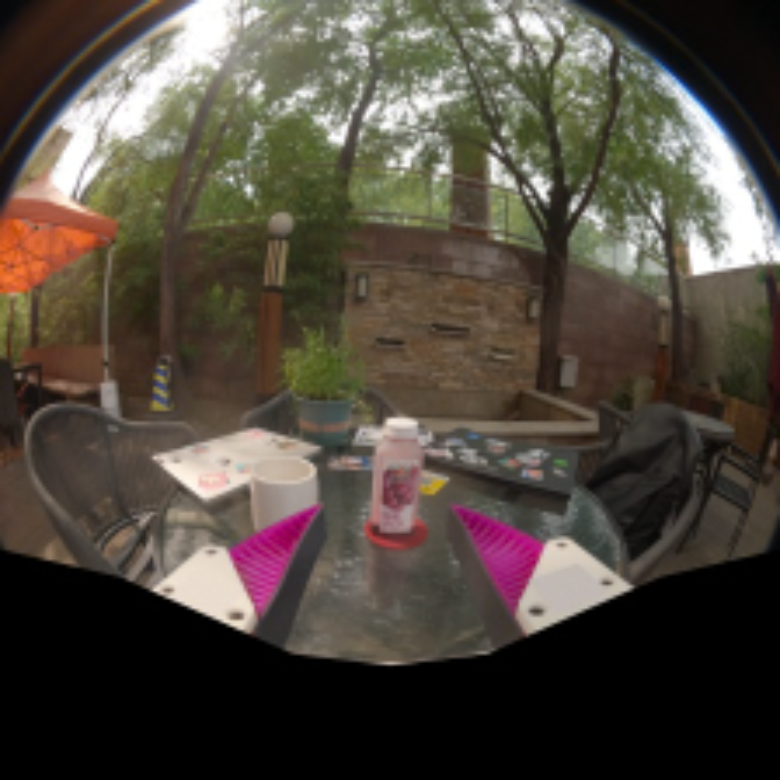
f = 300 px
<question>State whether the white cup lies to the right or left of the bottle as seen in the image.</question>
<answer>left</answer>
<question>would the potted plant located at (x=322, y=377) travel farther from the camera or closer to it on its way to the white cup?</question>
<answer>closer</answer>
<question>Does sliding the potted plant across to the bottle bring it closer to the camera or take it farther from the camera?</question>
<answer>closer</answer>
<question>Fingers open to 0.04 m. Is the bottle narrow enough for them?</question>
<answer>nope</answer>
